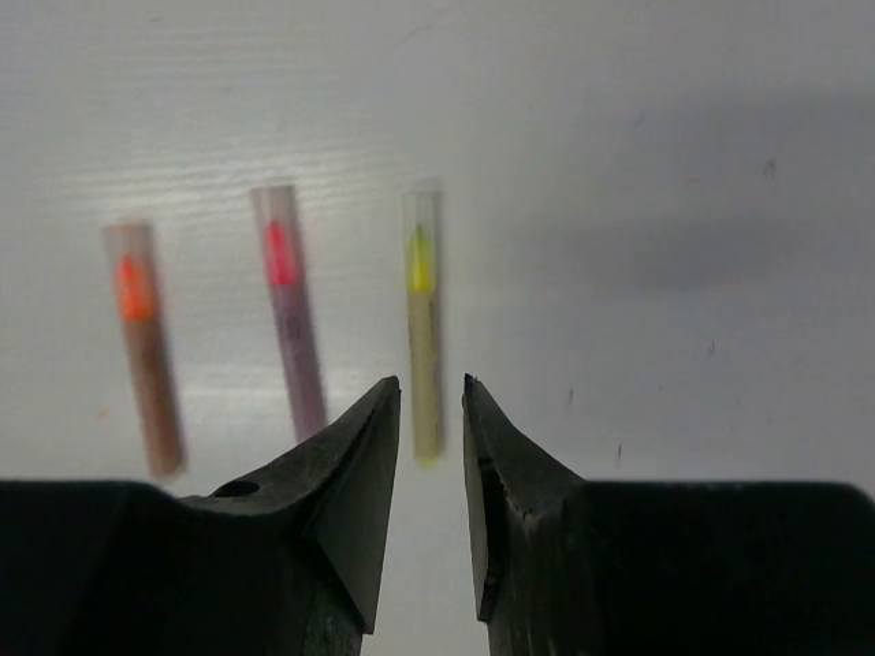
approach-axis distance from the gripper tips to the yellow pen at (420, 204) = 0.085 m
